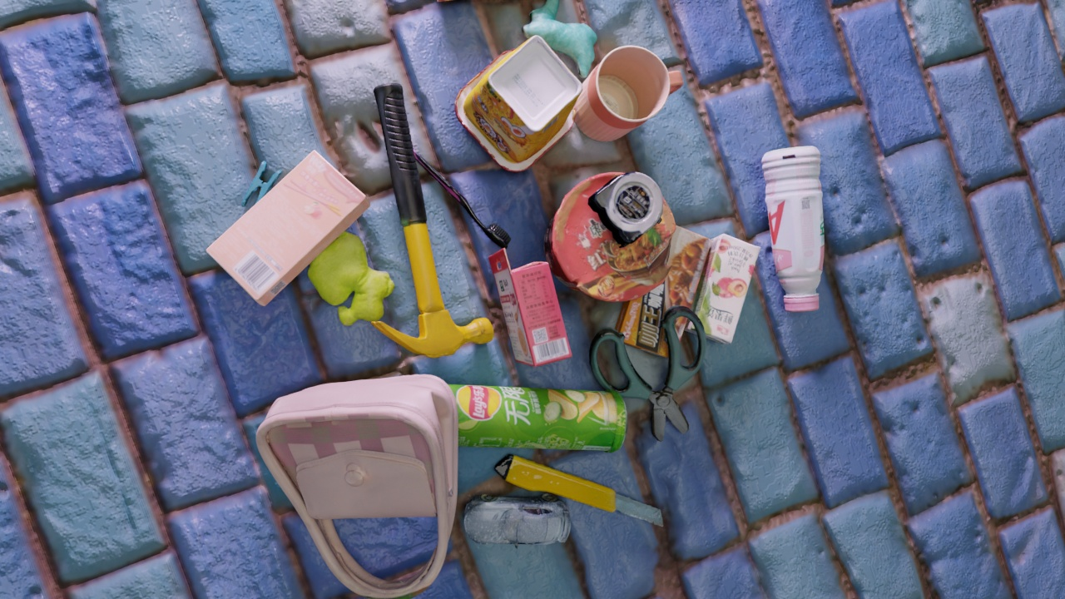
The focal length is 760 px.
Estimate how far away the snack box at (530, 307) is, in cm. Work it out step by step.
Edge pixels: (505, 248), (536, 366)
True size ≈ 13.3 cm
Size in pixels = sqrt((536 - 505)^2 + (366 - 248)^2) = 122 px
Depth = focal length * true size / size in pixels = 760 * 13.3 / 122 = 82.9 cm
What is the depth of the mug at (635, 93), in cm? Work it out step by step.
Edge pixels: (656, 55), (586, 135)
True size ≈ 12.1 cm
Size in pixels = sqrt((656 - 586)^2 + (135 - 55)^2) = 106 px
Depth = focal length * true size / size in pixels = 760 * 12.1 / 106 = 86.8 cm
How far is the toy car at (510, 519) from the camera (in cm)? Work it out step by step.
Edge pixels: (462, 521), (570, 519)
True size ≈ 12.1 cm
Size in pixels = sqrt((570 - 462)^2 + (521 - 519)^2) = 108 px
Depth = focal length * true size / size in pixels = 760 * 12.1 / 108 = 85.1 cm
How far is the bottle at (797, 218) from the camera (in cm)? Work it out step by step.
Edge pixels: (789, 147), (800, 311)
True size ≈ 20.1 cm
Size in pixels = sqrt((800 - 789)^2 + (311 - 147)^2) = 164 px
Depth = focal length * true size / size in pixels = 760 * 20.1 / 164 = 93.1 cm
